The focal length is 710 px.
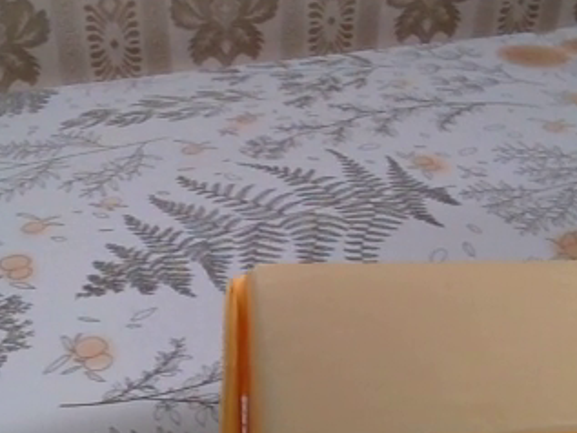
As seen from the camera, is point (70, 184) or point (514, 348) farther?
point (70, 184)

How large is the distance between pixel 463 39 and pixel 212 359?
378 mm

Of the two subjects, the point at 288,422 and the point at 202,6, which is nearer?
the point at 288,422

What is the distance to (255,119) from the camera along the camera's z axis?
1.211ft

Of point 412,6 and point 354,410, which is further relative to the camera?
point 412,6

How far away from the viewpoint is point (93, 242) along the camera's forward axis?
0.885ft

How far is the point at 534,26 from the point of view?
537mm

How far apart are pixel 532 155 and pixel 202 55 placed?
222 millimetres

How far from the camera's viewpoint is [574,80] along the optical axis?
1.376 ft

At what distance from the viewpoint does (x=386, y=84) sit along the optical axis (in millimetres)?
410

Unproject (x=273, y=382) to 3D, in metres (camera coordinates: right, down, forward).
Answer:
(-0.001, 0.015, 0.061)

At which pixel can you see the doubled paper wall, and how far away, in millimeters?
[525, 350], 64 millimeters

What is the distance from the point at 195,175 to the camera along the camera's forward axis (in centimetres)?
31.6

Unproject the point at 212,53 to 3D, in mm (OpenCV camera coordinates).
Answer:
(-50, -103, 465)

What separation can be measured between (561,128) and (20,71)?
1.005ft

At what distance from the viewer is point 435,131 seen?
35.8 cm

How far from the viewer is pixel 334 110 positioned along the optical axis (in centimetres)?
37.9

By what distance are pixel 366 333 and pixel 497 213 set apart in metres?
0.238
